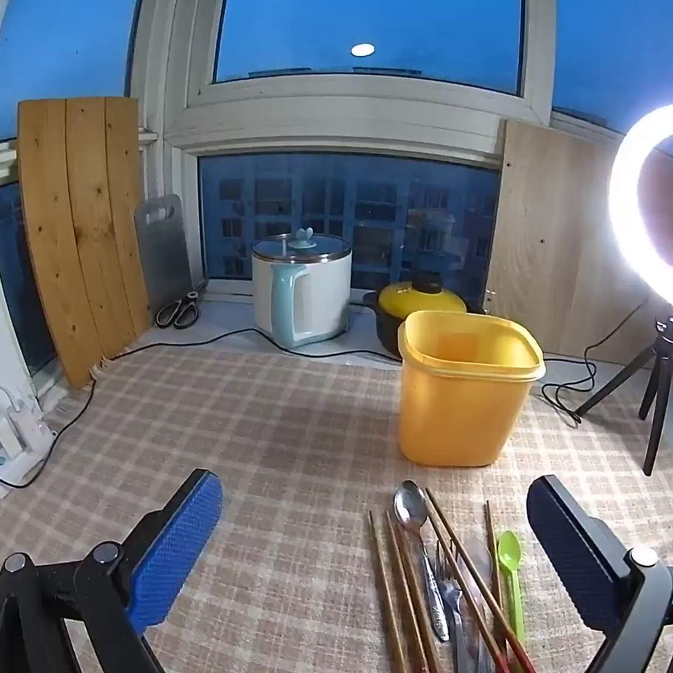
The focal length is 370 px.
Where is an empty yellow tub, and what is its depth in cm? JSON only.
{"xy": [460, 393], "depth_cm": 33.3}
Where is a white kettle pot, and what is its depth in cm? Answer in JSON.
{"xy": [303, 290], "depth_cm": 54.2}
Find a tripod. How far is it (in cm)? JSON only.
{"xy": [664, 375], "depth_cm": 37.1}
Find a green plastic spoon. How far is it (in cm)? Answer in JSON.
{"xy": [509, 568], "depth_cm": 28.8}
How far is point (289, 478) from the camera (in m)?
0.372
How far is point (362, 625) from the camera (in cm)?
24.6
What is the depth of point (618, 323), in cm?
61.2
